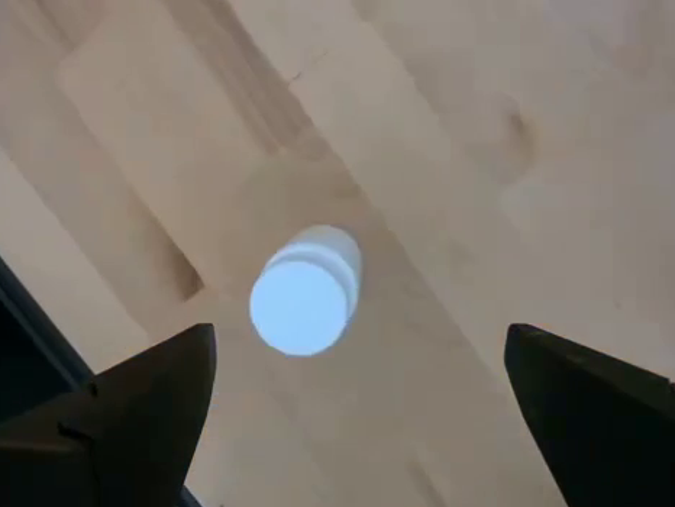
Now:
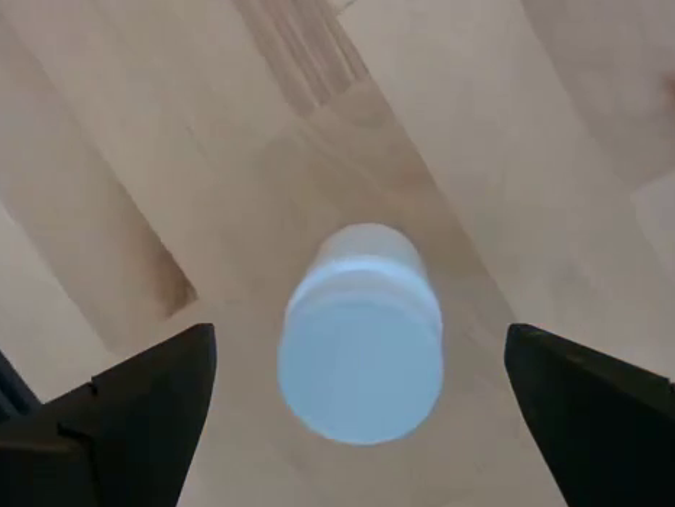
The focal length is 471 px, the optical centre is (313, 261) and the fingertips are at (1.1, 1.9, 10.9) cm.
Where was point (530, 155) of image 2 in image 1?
[427, 171]
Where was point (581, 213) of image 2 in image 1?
[466, 209]
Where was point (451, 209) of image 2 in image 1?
[377, 212]
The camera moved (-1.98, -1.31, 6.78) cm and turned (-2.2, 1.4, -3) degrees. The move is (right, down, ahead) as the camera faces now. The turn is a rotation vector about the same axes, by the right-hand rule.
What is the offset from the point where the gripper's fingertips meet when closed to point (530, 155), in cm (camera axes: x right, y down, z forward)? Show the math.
In image 1: (427, 171)
Lens distortion: small
Corrected for the turn = (427, 171) rotated by (2.2, -1.4, 3) degrees = (421, 159)
Parallax in x = 421 - 530 = -109 px
Pixels from centre = 421 - 313 = 108 px
Depth = (focal length * move right - pixels from centre * move ahead) / parallax = (471 * (-1.98) - 108 * 6.78) / (-109) = (-932.58 - 732.24) / (-109) = -1664.82 / (-109) = 15.3 cm
Right of the camera = (x - centre x) * depth / focal length = (530 - 313) * 15.3 / 471 = 7.0 cm
Down from the camera = (y - centre y) * depth / focal length = (155 - 261) * 15.3 / 471 = -3.4 cm
Offset = (right, down, depth) - fingertips = (7.0, -3.4, 15.3) - (1.1, 1.9, 10.9) = (5.9, -5.3, 4.4) cm
Between the fingers? no
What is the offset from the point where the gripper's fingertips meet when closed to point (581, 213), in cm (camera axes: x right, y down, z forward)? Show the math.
In image 1: (466, 209)
Lens distortion: small
Corrected for the turn = (466, 209) rotated by (2.2, -1.4, 3) degrees = (457, 199)
Parallax in x = 457 - 581 = -124 px
Pixels from centre = 457 - 313 = 144 px
Depth = (focal length * move right - pixels from centre * move ahead) / parallax = (471 * (-1.98) - 144 * 6.78) / (-124) = (-932.58 - 976.32) / (-124) = -1908.9 / (-124) = 15.4 cm
Right of the camera = (x - centre x) * depth / focal length = (581 - 313) * 15.4 / 471 = 8.8 cm
Down from the camera = (y - centre y) * depth / focal length = (213 - 261) * 15.4 / 471 = -1.6 cm
Offset = (right, down, depth) - fingertips = (8.8, -1.6, 15.4) - (1.1, 1.9, 10.9) = (7.7, -3.5, 4.5) cm
Between the fingers? no
